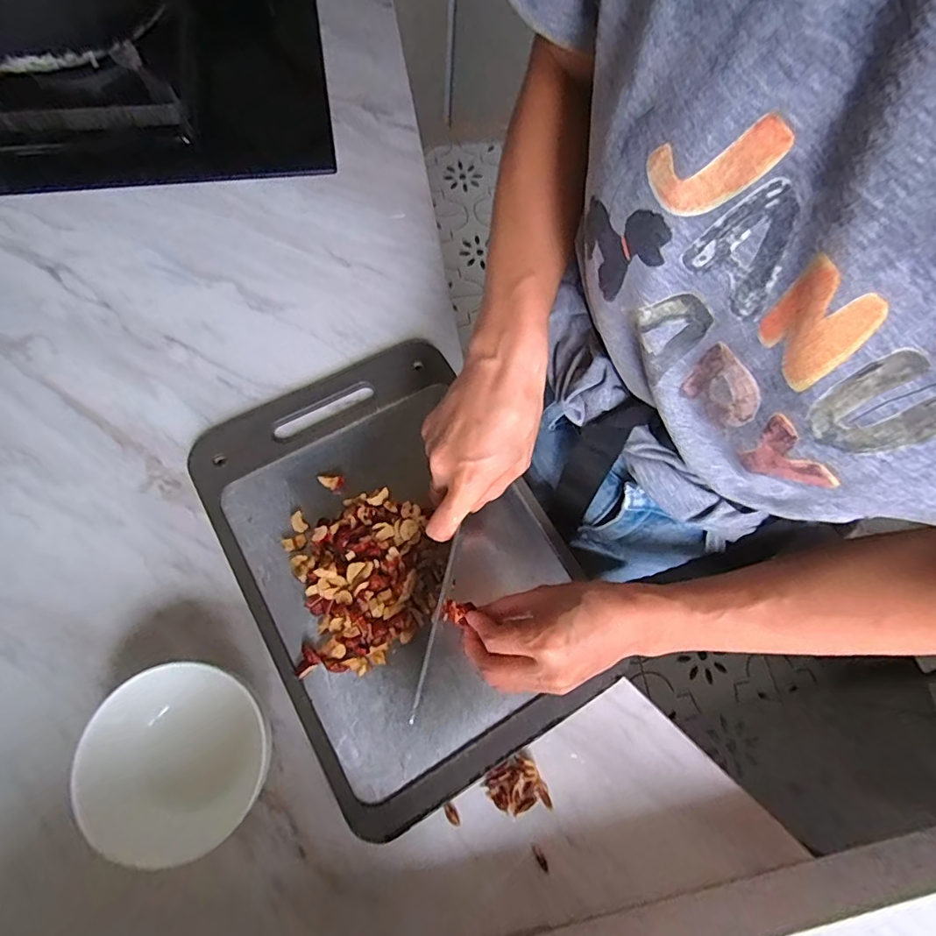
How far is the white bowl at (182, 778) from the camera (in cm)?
35.2
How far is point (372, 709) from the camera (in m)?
0.426
